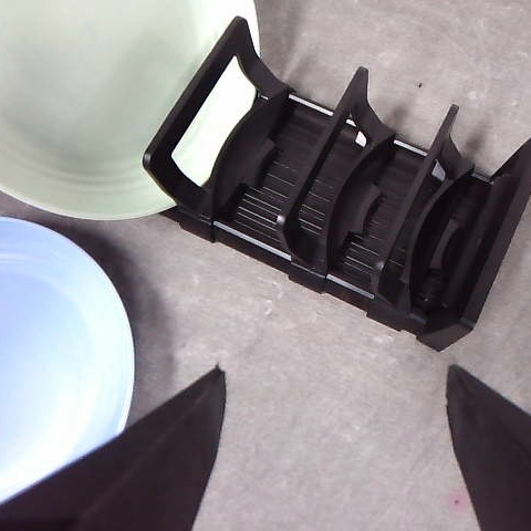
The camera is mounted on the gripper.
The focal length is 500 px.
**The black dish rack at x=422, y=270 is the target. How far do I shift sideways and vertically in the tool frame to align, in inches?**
right by 2.1, down by 1.6

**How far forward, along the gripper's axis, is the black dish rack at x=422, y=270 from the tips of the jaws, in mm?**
176

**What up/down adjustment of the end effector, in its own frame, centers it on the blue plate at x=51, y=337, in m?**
down by 0.078

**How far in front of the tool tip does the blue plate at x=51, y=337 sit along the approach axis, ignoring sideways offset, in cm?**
16.1

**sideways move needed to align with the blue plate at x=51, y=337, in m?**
left by 0.170

